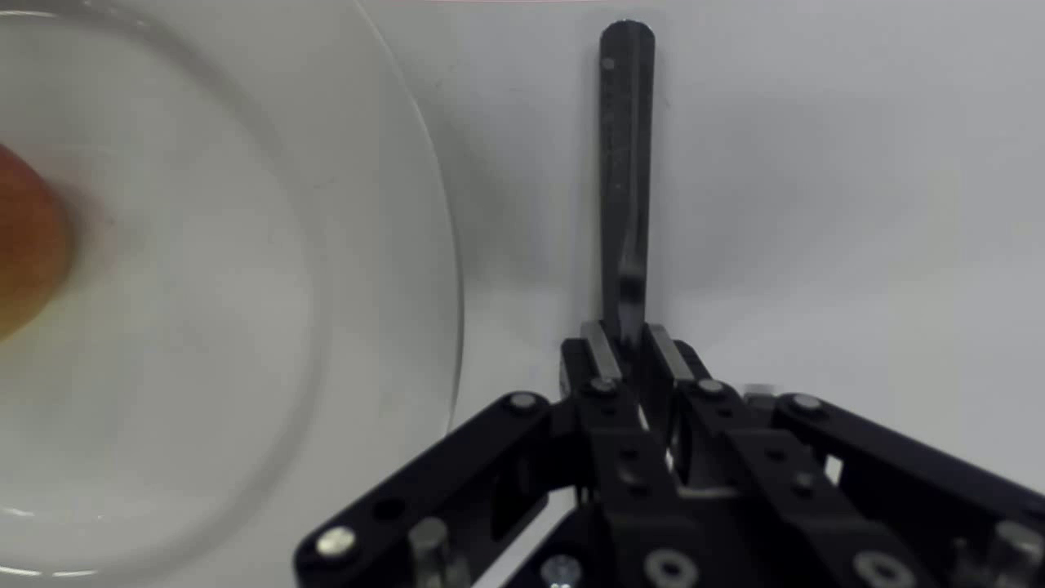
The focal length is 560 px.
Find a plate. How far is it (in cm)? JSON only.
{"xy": [384, 205], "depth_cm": 15.0}
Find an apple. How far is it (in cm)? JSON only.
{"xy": [28, 238], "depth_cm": 13.9}
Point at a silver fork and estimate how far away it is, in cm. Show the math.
Position in the image: (625, 164)
Endpoints: (599, 180), (649, 182)
Size in the image = √((649 - 599)² + (182 - 180)²) = 50 px
Actual size ≈ 1.4 cm
Depth = focal length · actual size / size in the image = 560 · 1.4 / 50 = 15.7 cm
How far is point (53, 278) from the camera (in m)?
0.15
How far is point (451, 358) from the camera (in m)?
0.15
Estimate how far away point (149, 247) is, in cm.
16.3
